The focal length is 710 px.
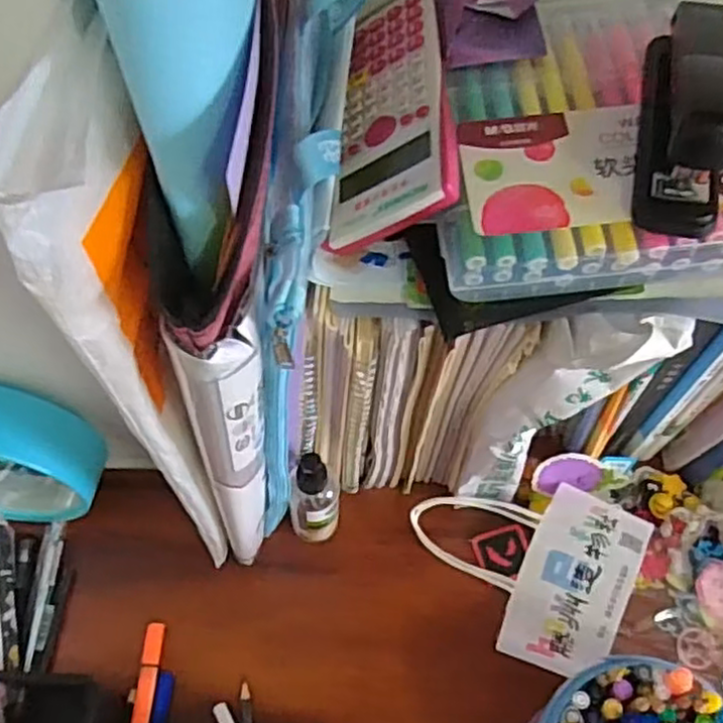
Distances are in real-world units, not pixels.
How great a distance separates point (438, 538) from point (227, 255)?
0.39 metres

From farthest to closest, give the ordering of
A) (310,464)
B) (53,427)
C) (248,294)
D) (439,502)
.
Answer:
1. (439,502)
2. (53,427)
3. (310,464)
4. (248,294)

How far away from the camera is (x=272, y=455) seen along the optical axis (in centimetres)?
44.1

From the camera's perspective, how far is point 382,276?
0.40 m

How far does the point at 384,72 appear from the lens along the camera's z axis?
40.8 centimetres

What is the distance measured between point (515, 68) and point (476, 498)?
0.33 m

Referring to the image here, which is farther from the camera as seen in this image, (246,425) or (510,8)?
(510,8)

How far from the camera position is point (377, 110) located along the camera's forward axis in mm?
403

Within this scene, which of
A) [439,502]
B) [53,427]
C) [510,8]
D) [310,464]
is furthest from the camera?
[439,502]

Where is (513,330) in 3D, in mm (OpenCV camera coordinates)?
(85, -17, 397)

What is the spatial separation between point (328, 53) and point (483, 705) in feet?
1.51

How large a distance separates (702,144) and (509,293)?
10.7 centimetres

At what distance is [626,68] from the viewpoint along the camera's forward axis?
397 millimetres

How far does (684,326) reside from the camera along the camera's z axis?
36.6 cm

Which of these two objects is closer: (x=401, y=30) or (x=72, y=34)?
(x=72, y=34)

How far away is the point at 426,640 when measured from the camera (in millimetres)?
562

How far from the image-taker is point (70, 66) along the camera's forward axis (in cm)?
24.9

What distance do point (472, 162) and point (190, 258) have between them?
0.15 metres

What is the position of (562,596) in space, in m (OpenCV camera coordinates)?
(0.150, 0.175, 0.523)

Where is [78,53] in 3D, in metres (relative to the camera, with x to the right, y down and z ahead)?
(-0.097, -0.105, 0.251)

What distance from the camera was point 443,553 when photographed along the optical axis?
584 mm

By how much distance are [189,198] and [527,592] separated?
1.317ft
